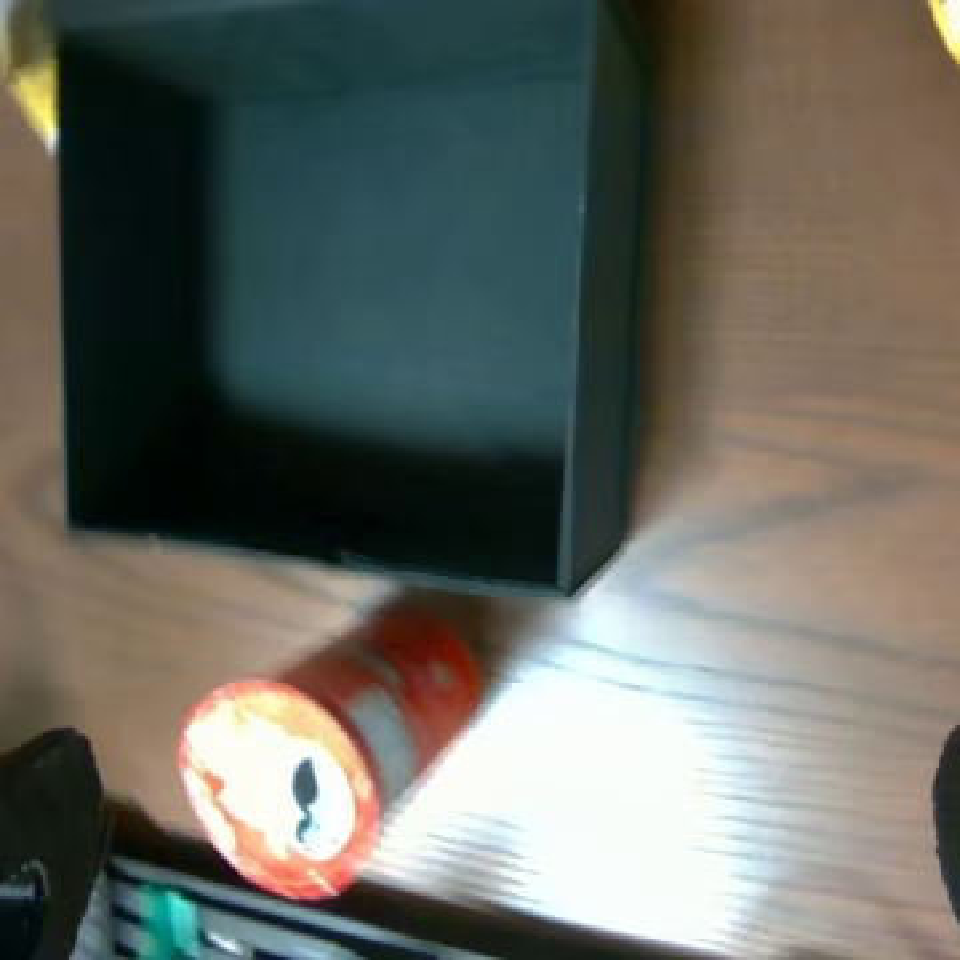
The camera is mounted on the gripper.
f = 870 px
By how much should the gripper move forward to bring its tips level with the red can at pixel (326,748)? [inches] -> 5.5 inches.
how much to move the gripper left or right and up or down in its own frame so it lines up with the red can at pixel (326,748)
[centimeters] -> Left 5.7 centimeters, down 12.0 centimeters.
